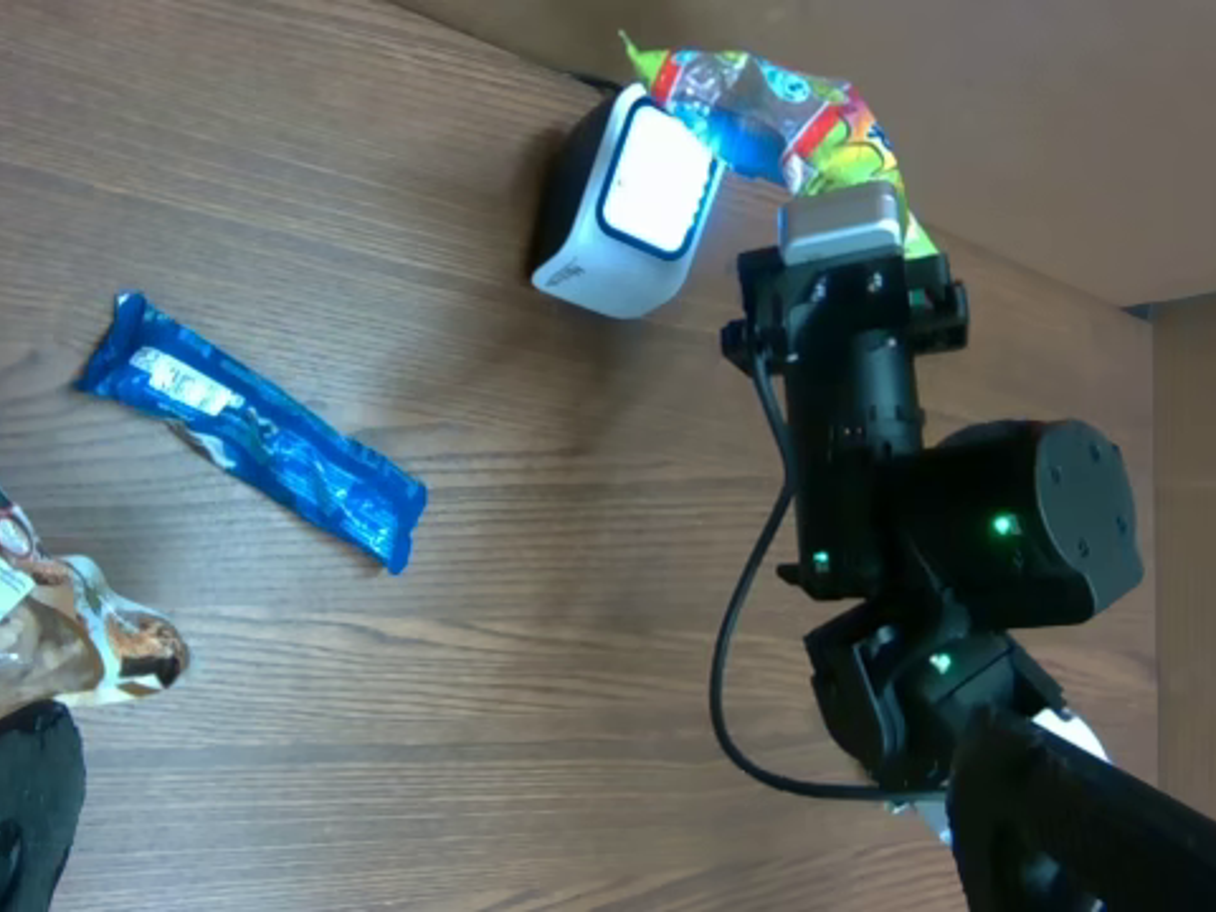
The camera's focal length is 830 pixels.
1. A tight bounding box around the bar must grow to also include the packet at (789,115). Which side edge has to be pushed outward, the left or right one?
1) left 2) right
2
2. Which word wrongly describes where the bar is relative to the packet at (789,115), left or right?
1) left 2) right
2
